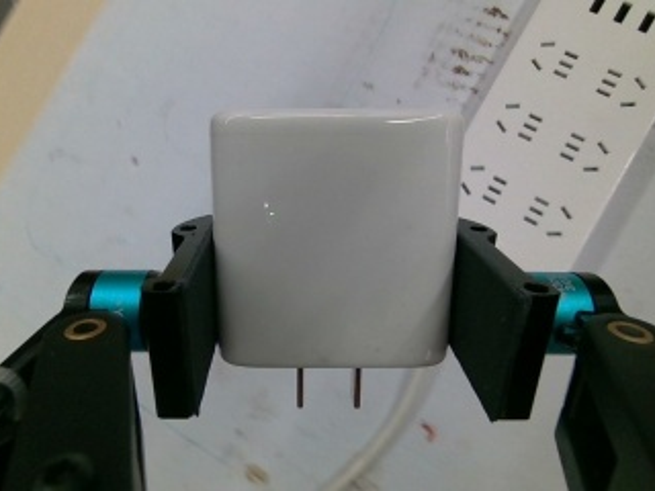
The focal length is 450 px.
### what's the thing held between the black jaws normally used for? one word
Charging

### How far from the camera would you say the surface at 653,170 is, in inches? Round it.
11 inches

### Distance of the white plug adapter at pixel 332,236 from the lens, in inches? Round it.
4 inches

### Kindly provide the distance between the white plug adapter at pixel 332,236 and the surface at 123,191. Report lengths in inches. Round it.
11 inches

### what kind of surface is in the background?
A scuffed, stained white surface

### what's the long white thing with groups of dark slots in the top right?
It looks like a power strip with several outlets.

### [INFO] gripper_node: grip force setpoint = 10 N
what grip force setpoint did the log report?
The log reported a grip force setpoint of 10 N.

